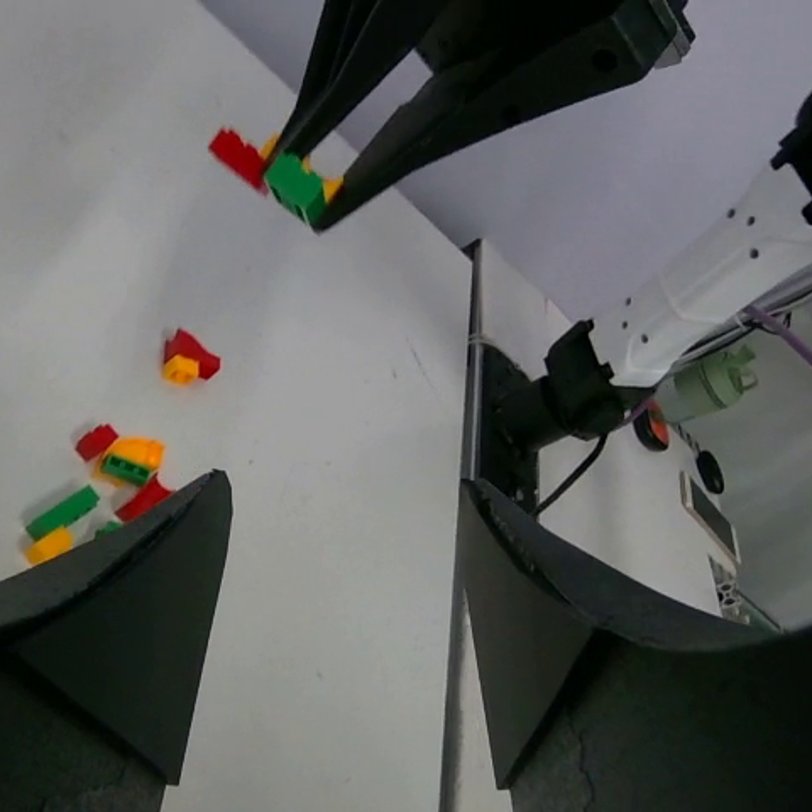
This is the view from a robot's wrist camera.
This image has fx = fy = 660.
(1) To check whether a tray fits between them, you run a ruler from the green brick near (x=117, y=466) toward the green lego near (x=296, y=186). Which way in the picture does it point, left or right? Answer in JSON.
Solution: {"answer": "right"}
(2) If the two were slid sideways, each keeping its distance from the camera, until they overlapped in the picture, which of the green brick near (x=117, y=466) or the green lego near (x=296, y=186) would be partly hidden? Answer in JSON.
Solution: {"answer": "the green brick"}
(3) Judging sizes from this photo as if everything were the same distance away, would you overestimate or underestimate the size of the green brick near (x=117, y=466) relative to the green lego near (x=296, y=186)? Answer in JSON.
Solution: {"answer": "underestimate"}
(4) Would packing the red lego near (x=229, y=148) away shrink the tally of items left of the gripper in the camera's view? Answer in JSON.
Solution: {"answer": "yes"}
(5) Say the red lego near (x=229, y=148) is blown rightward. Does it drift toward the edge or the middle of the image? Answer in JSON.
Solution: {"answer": "the middle"}
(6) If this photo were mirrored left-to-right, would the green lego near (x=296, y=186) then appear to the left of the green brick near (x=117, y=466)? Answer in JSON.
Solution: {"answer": "yes"}
